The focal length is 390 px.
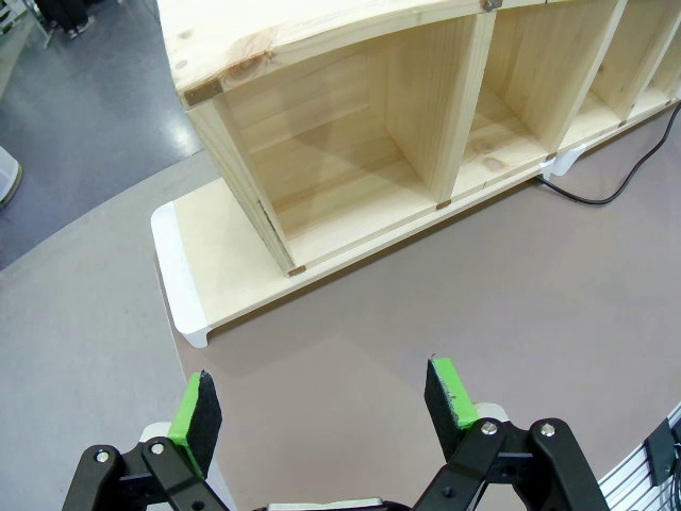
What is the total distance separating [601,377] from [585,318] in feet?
0.270

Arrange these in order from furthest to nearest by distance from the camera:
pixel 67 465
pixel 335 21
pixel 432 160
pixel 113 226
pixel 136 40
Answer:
pixel 136 40, pixel 113 226, pixel 67 465, pixel 432 160, pixel 335 21

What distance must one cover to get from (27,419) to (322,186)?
177.7cm

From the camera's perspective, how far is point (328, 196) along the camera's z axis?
1.512 feet

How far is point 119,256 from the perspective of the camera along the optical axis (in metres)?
1.470

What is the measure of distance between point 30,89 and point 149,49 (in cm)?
125.2

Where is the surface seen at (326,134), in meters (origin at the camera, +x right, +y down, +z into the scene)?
(-0.019, -0.169, 0.498)

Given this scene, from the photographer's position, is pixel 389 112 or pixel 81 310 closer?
pixel 389 112

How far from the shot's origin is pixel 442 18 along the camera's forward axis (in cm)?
20.5

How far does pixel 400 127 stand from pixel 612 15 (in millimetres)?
286

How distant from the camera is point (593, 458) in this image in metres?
0.366

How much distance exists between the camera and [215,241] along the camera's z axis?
0.474 metres

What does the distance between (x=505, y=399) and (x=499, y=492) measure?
0.115 m

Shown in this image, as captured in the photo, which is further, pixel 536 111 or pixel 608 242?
pixel 608 242

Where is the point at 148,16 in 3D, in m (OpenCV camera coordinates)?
(-1.425, -1.818, 2.205)

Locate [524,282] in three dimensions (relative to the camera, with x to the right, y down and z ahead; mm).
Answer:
(240, 28, 465)

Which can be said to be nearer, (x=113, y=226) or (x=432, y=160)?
(x=432, y=160)

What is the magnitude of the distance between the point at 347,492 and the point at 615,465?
349 millimetres

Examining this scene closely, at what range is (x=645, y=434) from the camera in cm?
36.3

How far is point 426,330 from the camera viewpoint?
456 mm

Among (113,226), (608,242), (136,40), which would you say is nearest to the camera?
(608,242)

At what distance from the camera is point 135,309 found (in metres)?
1.371

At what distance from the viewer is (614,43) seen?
1.329 feet
